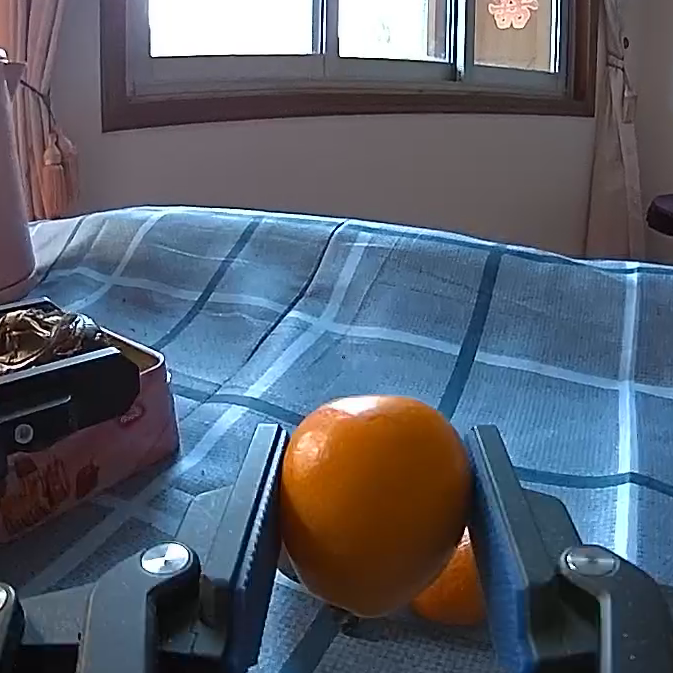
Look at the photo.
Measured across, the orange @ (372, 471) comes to 3.1 cm.
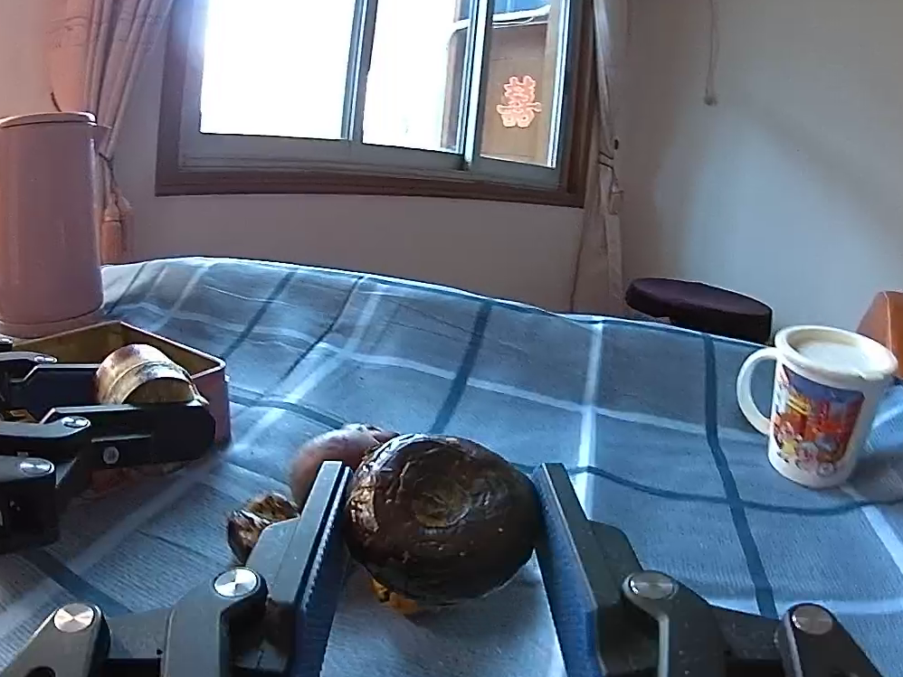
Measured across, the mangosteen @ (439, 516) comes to 3.7 cm.
